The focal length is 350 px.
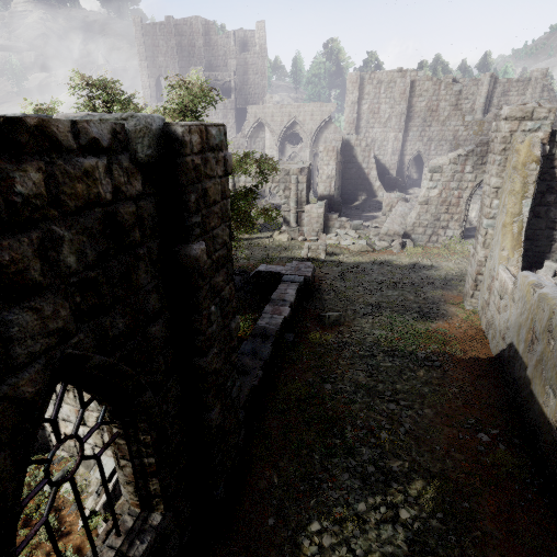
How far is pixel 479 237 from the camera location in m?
13.8

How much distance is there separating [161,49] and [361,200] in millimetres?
44704

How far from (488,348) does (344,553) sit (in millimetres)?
8522

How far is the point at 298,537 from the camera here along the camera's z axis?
610 centimetres

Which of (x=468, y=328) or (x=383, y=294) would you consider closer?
(x=468, y=328)

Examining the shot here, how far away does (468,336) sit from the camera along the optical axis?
12488mm

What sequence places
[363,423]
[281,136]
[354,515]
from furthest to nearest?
[281,136], [363,423], [354,515]

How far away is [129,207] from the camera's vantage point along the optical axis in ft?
11.3

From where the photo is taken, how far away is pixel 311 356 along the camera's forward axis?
1127cm

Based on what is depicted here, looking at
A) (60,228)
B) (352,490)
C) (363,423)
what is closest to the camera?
(60,228)

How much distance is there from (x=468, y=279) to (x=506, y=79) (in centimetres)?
4026

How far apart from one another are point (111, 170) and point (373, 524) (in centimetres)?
703

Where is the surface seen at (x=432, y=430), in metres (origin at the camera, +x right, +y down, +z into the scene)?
(3.55, 3.52, 8.43)

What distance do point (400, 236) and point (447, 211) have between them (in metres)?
3.02

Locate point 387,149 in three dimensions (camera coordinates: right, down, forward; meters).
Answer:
(12.00, -14.34, 39.73)

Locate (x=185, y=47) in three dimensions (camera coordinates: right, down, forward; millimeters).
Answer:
(-14735, -36588, 54392)

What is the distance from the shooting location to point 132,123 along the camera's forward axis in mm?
3308

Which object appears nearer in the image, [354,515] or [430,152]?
[354,515]

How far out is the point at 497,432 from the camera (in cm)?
841

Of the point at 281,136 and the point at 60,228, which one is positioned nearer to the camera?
the point at 60,228

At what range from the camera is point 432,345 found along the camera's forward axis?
11890 millimetres

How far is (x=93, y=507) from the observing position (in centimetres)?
638

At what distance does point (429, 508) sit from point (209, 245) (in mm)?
6295
